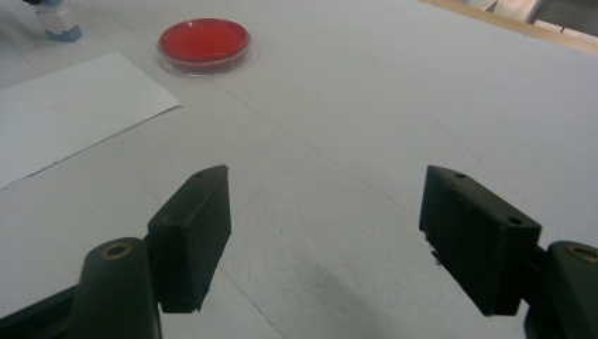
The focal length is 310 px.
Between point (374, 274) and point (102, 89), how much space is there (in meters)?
0.235

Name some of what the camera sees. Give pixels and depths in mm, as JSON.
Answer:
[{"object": "block", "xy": [57, 26], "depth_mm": 271}, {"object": "dish", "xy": [205, 43], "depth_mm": 262}]

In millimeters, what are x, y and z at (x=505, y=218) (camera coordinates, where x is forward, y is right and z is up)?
(67, 45, -11)

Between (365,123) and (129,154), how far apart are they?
6.21 inches

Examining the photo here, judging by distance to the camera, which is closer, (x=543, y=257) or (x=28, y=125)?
(x=543, y=257)

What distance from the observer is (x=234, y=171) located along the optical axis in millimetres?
184

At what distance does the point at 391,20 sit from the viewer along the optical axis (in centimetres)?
33.7

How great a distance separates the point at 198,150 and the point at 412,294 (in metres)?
0.145

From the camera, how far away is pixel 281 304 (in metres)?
0.134

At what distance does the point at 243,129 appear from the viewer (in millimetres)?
209

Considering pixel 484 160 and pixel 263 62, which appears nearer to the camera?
pixel 484 160

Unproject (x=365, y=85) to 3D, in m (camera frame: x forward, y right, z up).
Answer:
(0.250, 0.055, 0.068)

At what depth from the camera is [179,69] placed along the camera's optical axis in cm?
25.2

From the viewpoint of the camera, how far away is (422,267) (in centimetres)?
14.7

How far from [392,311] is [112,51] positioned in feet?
0.990

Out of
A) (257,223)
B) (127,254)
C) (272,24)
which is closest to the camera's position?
(127,254)

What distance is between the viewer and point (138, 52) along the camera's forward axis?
0.894 feet

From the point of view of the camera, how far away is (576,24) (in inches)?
49.21
